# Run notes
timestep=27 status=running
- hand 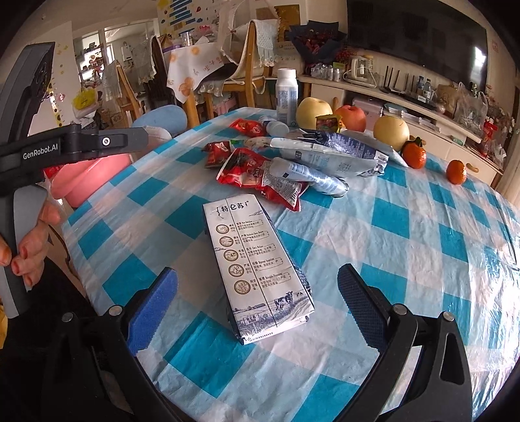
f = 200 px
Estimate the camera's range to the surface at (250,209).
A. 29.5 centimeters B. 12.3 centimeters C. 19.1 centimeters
C
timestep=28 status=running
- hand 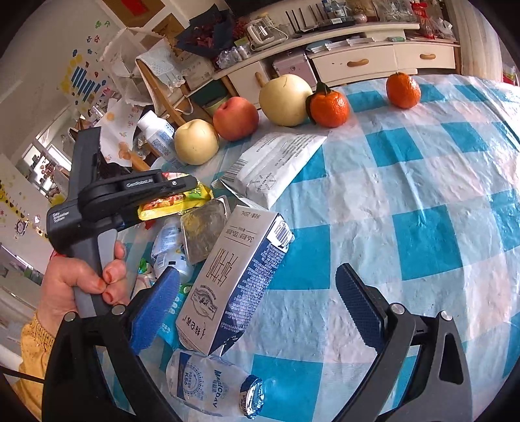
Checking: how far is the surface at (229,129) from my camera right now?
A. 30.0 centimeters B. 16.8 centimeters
A
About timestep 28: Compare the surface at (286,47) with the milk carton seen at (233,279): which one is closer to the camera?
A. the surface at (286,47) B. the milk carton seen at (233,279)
B
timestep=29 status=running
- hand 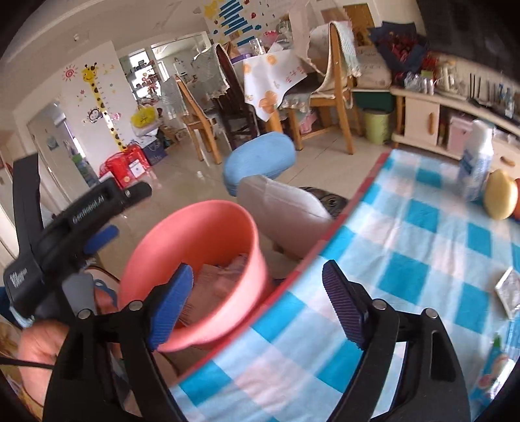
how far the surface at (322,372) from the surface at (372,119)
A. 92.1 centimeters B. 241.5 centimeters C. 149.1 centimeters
C
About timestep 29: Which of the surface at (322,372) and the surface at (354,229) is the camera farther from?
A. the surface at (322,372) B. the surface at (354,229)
B
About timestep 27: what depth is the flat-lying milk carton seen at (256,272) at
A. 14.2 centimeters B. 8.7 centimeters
A
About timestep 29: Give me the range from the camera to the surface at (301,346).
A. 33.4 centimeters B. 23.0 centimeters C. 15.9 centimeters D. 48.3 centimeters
C
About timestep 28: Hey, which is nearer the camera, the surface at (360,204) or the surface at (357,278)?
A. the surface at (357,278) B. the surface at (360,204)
A
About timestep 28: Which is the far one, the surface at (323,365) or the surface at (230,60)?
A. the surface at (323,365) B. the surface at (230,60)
B
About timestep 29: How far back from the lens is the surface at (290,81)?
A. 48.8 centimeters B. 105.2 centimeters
B
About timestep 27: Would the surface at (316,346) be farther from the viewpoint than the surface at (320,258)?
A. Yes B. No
B
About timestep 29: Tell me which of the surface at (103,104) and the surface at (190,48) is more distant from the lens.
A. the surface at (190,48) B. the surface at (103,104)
A
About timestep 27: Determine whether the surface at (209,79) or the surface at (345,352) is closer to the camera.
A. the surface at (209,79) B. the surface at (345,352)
B
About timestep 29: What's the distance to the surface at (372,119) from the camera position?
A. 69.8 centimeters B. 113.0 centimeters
B
